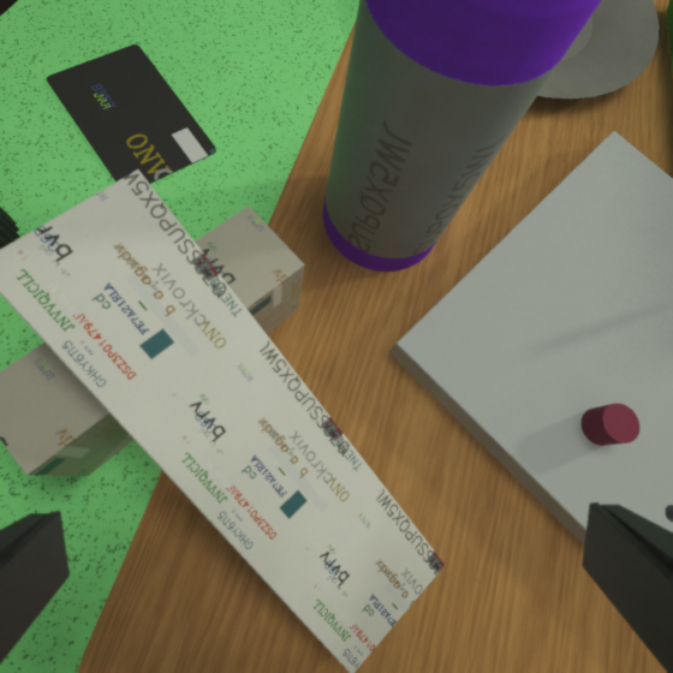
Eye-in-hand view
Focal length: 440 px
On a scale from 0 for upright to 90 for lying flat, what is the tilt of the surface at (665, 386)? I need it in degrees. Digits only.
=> 90
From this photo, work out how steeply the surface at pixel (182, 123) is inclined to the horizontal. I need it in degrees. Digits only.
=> 0
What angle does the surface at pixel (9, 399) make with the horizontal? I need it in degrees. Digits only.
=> 0
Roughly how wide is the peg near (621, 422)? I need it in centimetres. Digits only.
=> 1.7
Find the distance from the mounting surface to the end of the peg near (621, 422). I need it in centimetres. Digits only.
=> 1.4
